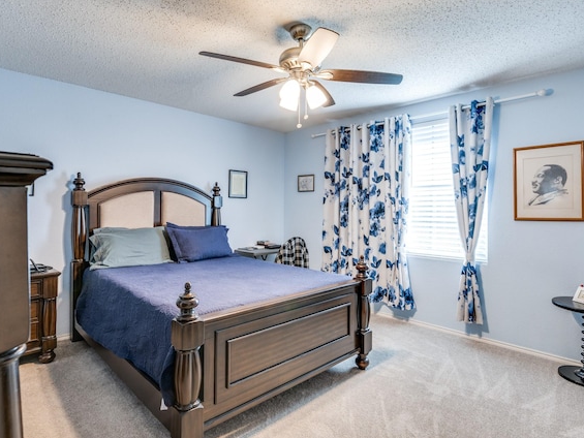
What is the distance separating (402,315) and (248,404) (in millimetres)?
2539

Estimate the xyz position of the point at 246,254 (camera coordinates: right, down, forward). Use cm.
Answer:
(-61, 47, 455)

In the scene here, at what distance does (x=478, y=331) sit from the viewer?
346cm

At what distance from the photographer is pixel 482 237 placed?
11.4 feet

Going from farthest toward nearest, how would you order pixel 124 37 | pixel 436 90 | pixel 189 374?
pixel 436 90, pixel 124 37, pixel 189 374

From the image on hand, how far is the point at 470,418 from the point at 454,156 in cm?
238

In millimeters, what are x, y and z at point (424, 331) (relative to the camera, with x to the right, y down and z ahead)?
(1400, 1190, 3684)

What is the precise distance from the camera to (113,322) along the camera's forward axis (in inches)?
95.4

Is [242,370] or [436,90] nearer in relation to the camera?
[242,370]

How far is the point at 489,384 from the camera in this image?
2569mm

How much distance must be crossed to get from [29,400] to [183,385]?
1.36 meters

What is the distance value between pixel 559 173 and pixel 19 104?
15.8ft

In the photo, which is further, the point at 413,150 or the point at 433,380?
the point at 413,150

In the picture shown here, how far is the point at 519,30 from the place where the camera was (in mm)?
2362

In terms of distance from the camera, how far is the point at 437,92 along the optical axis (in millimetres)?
3566

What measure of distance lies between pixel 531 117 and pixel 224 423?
3.52m

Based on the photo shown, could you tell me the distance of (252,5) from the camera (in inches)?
80.5

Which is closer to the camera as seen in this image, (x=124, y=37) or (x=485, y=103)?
(x=124, y=37)

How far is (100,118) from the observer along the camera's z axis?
140 inches

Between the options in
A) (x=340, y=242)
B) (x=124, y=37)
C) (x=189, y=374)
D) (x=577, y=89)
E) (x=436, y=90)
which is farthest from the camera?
(x=340, y=242)

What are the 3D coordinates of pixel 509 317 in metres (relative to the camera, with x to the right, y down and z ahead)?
(2.04, 0.93, 3.28)

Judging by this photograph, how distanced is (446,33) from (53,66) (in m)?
3.17

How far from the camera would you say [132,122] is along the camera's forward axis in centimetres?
378
